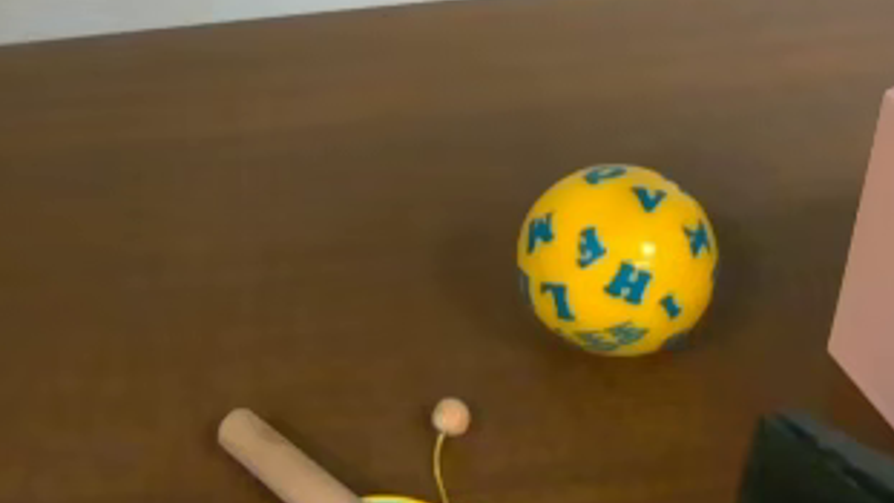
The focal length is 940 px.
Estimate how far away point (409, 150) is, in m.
0.478
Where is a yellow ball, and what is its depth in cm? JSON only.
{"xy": [613, 248], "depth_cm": 31.4}
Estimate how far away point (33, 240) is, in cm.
45.0
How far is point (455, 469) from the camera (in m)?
0.305
